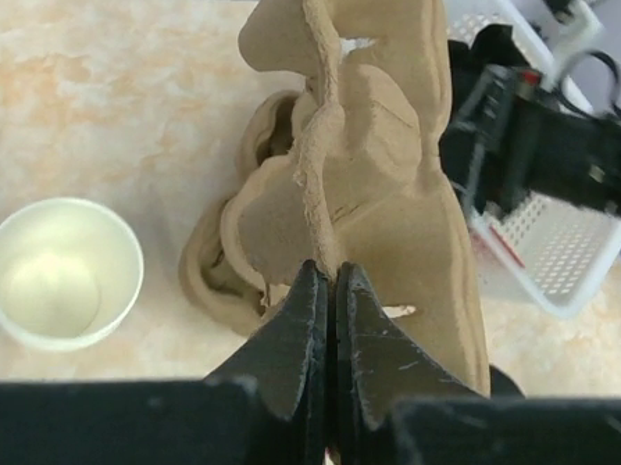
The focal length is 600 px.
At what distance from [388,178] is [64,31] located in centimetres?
45.1

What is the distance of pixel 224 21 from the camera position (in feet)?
2.00

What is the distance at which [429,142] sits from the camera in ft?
0.70

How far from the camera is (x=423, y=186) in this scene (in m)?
0.21

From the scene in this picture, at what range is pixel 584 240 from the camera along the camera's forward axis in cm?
65.2

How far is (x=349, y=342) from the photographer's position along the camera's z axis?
0.309 feet

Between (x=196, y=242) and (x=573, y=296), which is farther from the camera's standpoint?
(x=573, y=296)

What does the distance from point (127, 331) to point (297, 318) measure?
1.329 feet

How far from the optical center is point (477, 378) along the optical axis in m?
0.20

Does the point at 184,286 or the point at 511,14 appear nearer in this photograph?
the point at 184,286

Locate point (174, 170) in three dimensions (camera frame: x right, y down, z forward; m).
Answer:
(-0.120, -0.056, 0.536)

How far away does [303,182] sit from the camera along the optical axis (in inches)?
5.74

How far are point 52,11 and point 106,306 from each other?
28.3 cm

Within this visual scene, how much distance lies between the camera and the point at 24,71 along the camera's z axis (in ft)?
1.65

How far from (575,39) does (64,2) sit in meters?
0.43

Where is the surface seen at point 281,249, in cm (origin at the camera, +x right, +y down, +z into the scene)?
(-0.8, 0.4, 16.1)

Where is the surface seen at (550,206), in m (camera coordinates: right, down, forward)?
(0.304, -0.034, 0.744)

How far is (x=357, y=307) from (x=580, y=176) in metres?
0.30

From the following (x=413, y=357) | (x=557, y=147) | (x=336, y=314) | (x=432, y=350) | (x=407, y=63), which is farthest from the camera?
(x=557, y=147)

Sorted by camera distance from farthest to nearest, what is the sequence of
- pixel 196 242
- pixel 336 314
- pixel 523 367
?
pixel 523 367
pixel 196 242
pixel 336 314

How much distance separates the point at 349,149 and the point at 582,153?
238 millimetres

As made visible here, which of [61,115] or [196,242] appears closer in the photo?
[196,242]

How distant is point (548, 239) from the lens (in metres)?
0.69
